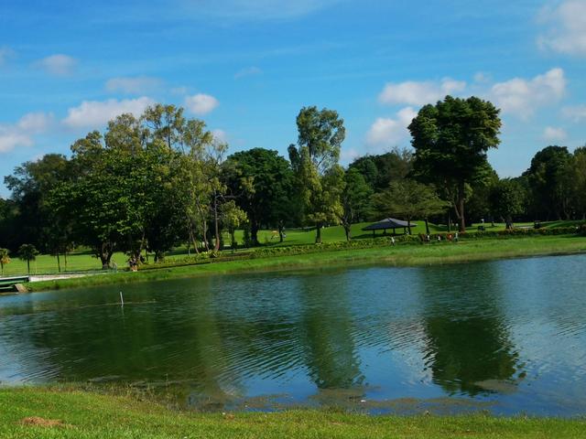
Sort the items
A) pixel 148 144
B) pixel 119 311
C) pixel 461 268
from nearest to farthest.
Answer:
pixel 119 311
pixel 461 268
pixel 148 144

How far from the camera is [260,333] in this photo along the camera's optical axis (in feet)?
82.3

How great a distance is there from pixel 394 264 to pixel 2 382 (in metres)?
40.0

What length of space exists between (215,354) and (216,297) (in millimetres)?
17604

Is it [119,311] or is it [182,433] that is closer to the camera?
[182,433]

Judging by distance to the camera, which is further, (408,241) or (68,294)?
(408,241)

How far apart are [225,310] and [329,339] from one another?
461 inches

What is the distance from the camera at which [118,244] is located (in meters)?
75.3

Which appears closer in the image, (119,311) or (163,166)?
(119,311)

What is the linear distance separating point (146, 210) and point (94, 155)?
630 inches

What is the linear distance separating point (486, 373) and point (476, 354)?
2.23 meters

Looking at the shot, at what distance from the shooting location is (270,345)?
2244cm

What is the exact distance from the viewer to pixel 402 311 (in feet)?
91.2

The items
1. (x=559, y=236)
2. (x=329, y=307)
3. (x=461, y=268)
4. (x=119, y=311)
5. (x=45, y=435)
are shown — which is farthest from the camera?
(x=559, y=236)

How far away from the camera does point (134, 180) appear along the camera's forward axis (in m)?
68.1

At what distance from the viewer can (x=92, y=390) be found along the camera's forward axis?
17.2m

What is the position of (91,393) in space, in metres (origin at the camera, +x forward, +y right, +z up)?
(16.39, -5.75, -4.97)

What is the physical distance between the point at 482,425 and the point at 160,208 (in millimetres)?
63337

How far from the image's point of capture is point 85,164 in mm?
78625

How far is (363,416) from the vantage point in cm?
1284

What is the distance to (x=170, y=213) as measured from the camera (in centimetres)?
7369

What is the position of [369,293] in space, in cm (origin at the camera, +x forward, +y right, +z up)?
(3500, 465, -448)

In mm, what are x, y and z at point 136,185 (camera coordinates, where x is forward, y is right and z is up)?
(67875, -18405, 4048)
